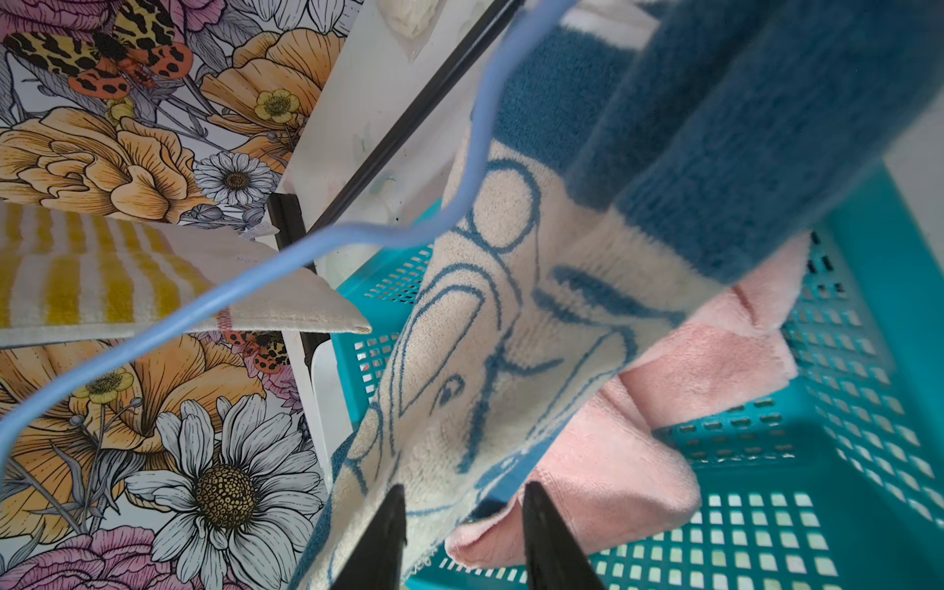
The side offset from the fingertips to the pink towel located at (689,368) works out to 13.8 cm to the right.
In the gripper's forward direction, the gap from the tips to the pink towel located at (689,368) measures 10.6 cm.
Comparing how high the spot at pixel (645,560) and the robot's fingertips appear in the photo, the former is lower.
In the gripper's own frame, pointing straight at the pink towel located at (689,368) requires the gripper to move down.
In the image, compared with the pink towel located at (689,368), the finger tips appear lower.
